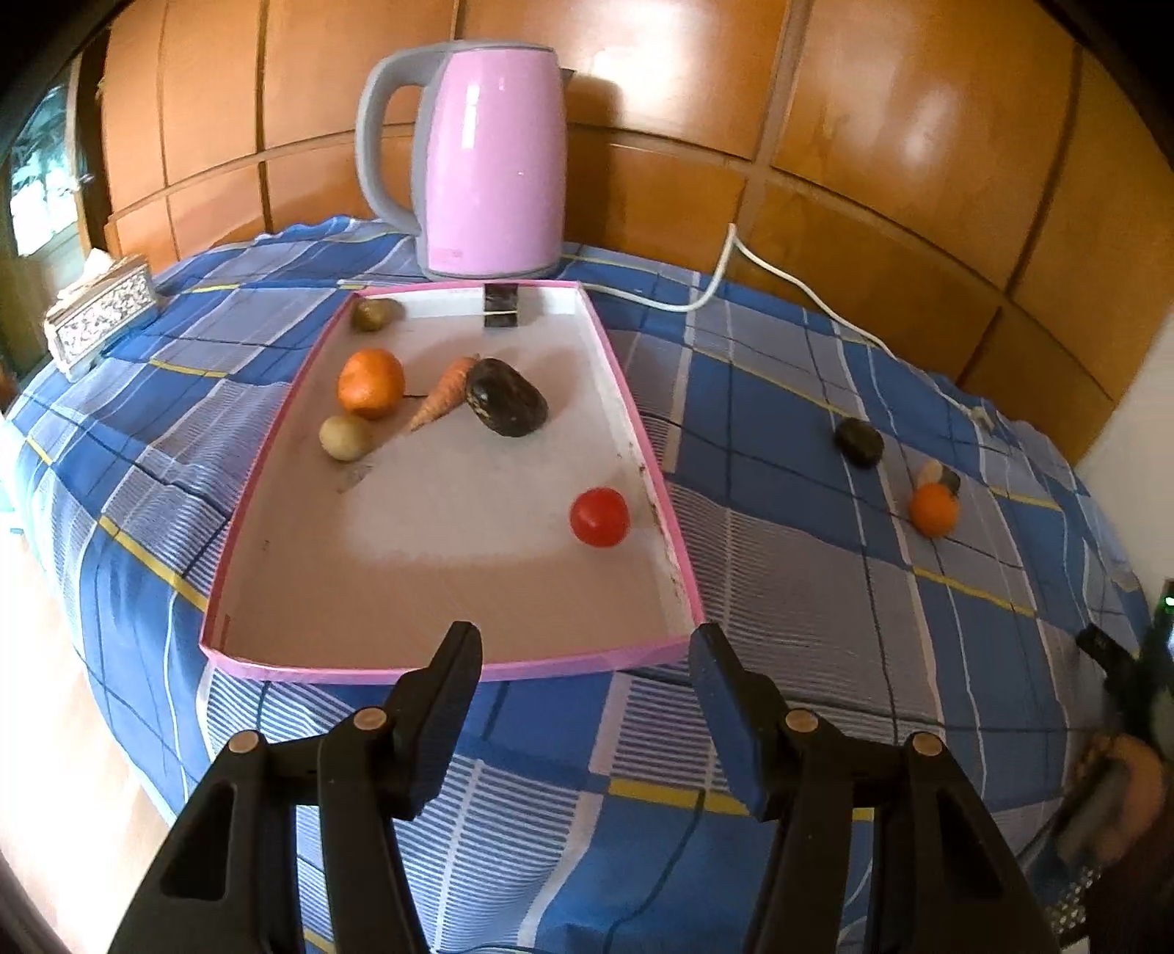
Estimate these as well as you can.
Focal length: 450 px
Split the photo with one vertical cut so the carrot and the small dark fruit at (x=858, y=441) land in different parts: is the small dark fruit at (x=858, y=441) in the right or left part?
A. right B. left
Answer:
A
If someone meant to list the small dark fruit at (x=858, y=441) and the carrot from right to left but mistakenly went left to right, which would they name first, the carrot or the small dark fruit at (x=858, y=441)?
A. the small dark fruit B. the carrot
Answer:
B
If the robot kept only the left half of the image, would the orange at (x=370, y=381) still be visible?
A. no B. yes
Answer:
B
